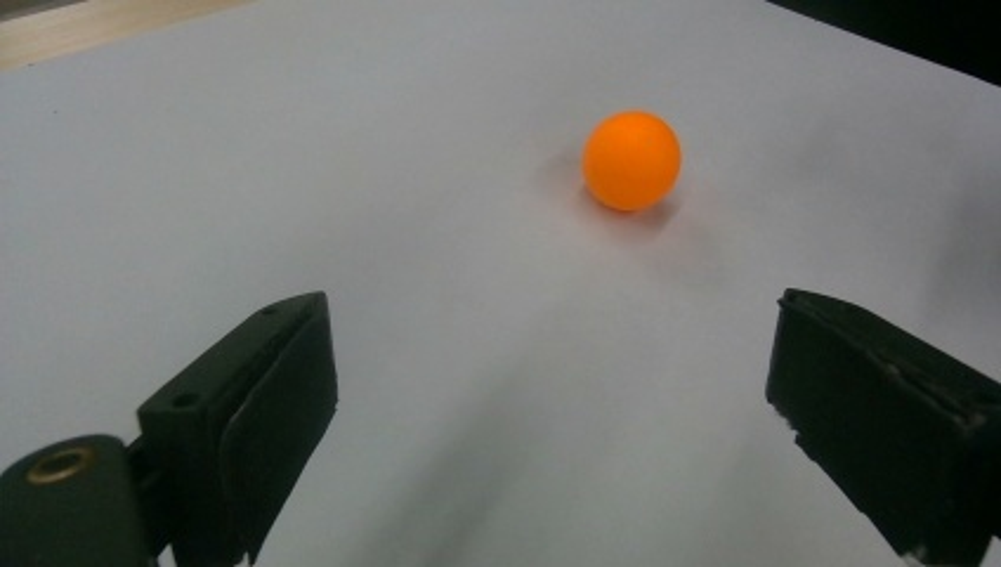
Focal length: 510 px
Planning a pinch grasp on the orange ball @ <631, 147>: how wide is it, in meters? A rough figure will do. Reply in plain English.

Around 0.04 m across.

